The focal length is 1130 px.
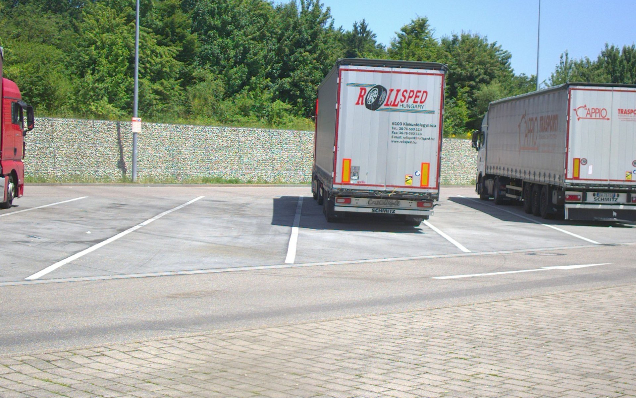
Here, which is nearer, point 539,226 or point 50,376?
point 50,376

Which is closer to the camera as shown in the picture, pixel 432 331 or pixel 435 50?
pixel 432 331

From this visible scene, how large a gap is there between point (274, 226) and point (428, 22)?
1775 inches

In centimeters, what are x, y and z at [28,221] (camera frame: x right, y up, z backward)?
(-640, -59, -2529)

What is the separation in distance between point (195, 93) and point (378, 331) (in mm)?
45326

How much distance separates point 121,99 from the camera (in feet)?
170

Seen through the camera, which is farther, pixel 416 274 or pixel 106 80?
pixel 106 80

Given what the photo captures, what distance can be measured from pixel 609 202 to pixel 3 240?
18.2 metres

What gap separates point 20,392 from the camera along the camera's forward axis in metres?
6.99

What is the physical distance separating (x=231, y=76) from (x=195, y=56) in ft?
6.83

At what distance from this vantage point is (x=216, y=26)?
57047 mm

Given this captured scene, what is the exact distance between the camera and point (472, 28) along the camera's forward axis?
73.3 metres

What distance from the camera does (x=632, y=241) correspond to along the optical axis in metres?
26.8

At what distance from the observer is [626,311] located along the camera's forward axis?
1177cm

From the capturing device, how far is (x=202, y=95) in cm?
5425

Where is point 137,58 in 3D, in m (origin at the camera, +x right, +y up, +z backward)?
(-8.01, 6.08, -51.12)

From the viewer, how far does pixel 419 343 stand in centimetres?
939

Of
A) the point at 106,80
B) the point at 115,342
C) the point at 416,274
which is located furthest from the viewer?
the point at 106,80

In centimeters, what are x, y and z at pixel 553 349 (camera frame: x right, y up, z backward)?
(193, -125, -924)

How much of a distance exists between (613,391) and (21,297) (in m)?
8.00

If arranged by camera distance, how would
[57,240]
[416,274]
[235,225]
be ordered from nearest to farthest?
[416,274]
[57,240]
[235,225]

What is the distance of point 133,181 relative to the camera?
46.7 meters

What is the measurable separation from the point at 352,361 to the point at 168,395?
71.0 inches
